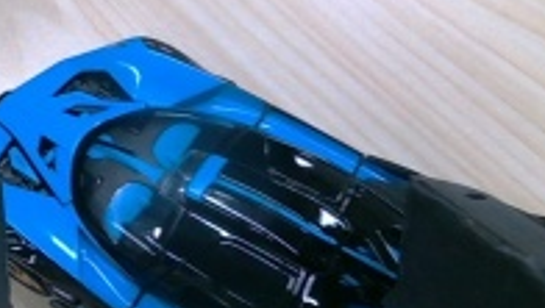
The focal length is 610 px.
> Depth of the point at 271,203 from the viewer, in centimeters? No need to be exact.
Approx. 12 cm.
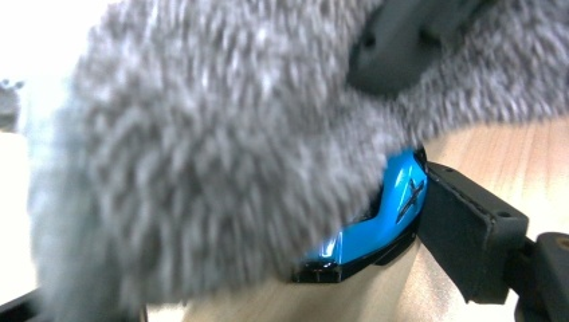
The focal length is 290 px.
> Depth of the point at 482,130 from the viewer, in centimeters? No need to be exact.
Approx. 13 cm.
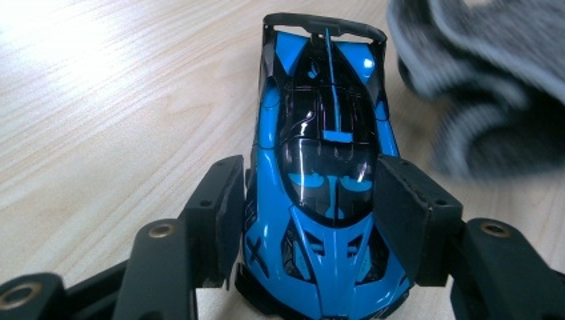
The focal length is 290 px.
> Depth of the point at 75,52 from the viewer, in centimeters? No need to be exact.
Approx. 17 cm.
